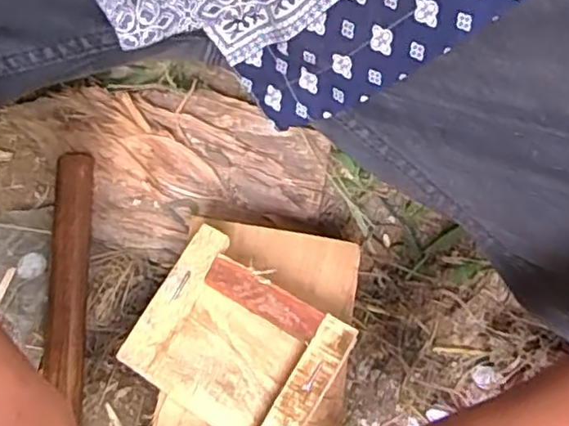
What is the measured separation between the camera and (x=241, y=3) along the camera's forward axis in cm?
28.3

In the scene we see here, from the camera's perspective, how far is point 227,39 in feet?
1.087

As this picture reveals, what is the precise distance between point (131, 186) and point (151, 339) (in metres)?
0.152

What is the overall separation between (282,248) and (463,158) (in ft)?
0.515

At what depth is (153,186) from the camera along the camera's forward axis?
0.491 meters

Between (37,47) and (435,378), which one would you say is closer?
(37,47)

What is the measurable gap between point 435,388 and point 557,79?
0.858 ft

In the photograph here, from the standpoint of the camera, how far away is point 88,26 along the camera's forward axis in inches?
12.74

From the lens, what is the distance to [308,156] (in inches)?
19.73

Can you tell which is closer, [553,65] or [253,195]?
[553,65]

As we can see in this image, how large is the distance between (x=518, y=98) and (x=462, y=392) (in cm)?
25.5

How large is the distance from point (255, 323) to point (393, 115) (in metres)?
0.164

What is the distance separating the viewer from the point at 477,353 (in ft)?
1.584

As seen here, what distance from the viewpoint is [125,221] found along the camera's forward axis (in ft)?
1.595

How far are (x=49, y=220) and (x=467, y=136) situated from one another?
0.330 meters

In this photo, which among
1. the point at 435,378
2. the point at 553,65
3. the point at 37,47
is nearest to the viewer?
the point at 553,65

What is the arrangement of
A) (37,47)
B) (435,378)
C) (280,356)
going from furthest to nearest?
(435,378), (280,356), (37,47)

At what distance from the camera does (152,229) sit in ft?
1.597

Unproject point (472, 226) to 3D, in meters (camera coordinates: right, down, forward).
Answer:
(0.097, 0.007, 0.331)

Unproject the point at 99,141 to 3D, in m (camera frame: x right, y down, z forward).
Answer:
(-0.145, -0.056, 0.495)

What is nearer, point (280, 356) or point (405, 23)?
point (405, 23)

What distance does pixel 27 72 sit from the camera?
331mm

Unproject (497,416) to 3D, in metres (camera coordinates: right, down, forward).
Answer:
(0.086, 0.082, 0.256)
